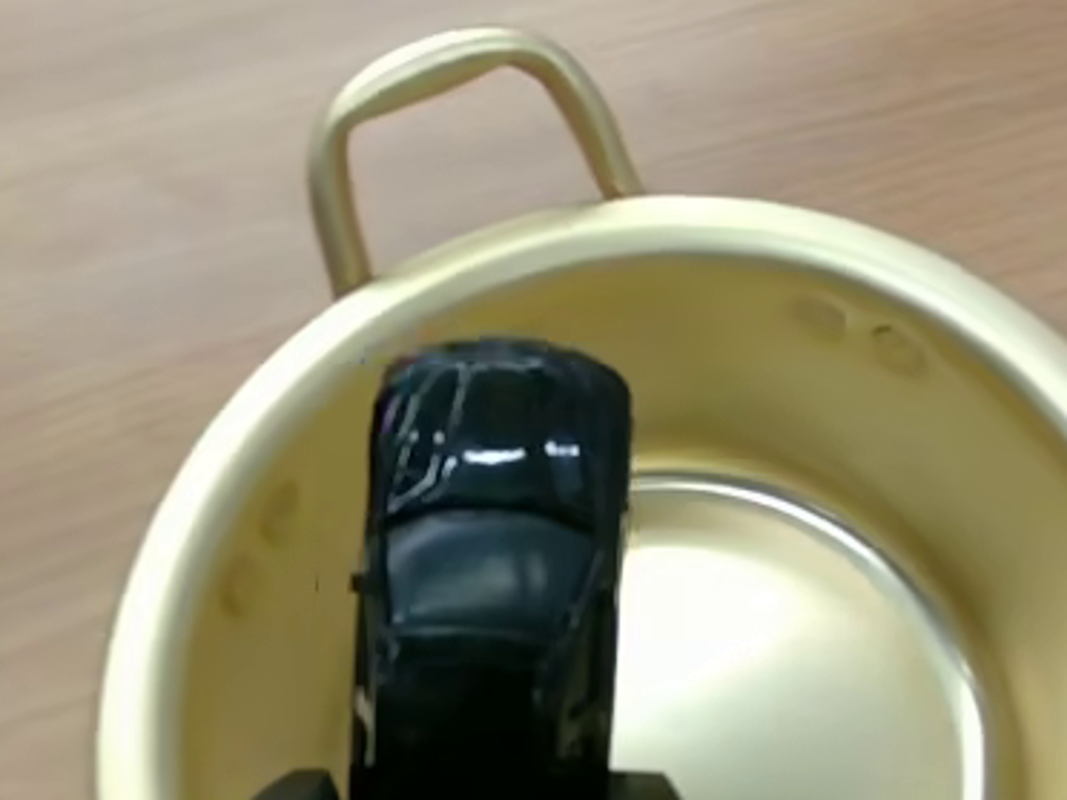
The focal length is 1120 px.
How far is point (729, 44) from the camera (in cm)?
29.3
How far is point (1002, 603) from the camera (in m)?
0.20
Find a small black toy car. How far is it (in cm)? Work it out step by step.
Location: (489, 652)
Opposite edges: (358, 660), (612, 675)
Span in the image = √((612 − 358)² + (675 − 660)²) = 254 px
Physical span ≈ 2.5 cm
Depth = focal length × physical span / span in the image = 1120 × 2.5 / 254 = 11.0 cm
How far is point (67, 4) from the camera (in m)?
0.32
